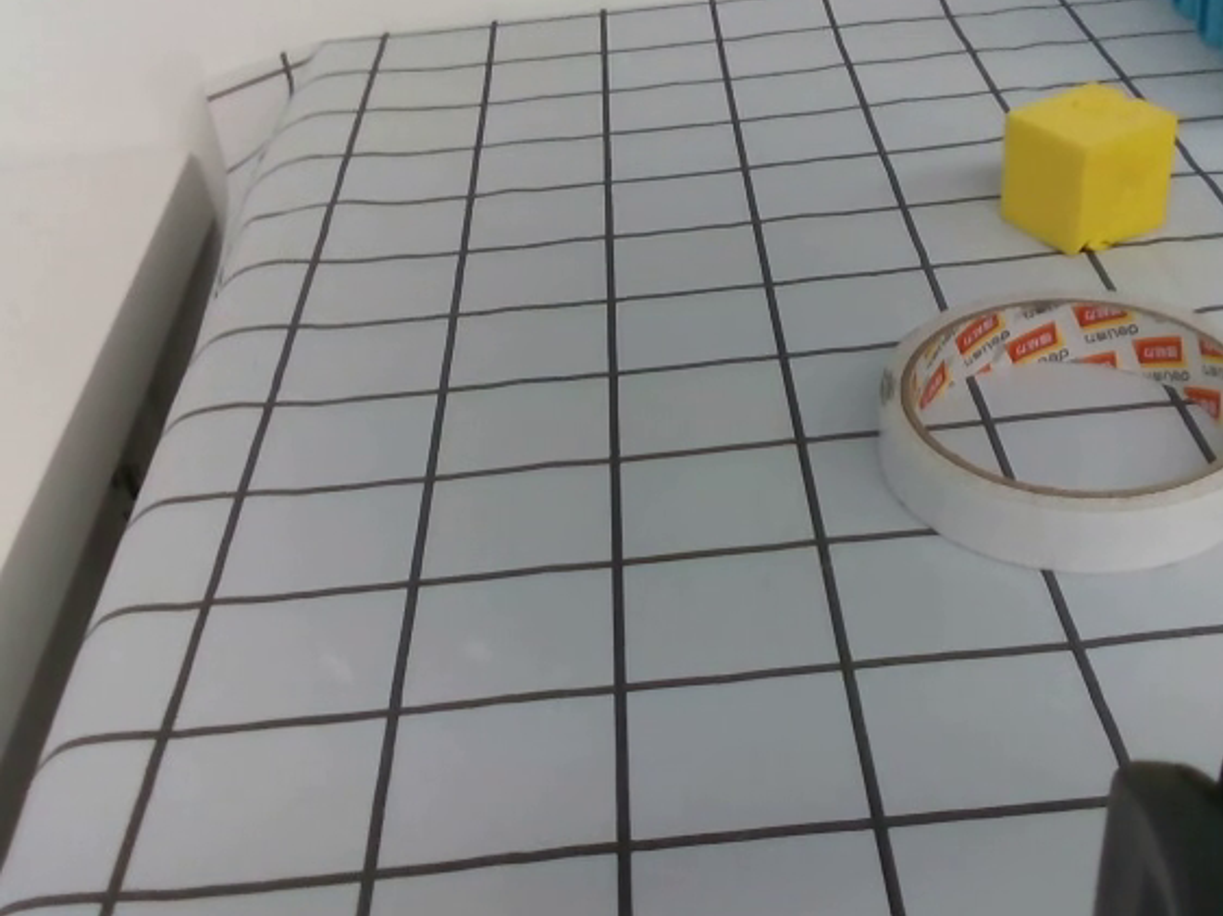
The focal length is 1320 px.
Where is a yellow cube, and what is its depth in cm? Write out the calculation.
Pixel: (1084, 181)
Opposite edges: (1083, 250), (1094, 84)
Span in the image = √((1094 - 1083)² + (250 - 84)²) = 166 px
Physical span ≈ 5.3 cm
Distance from the camera = focal length × physical span / span in the image = 1320 × 5.3 / 166 = 42.1 cm
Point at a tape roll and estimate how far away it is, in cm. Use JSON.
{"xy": [1023, 523], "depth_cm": 29.9}
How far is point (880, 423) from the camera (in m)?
0.33
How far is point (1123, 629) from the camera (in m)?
0.29
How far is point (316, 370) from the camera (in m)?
0.39
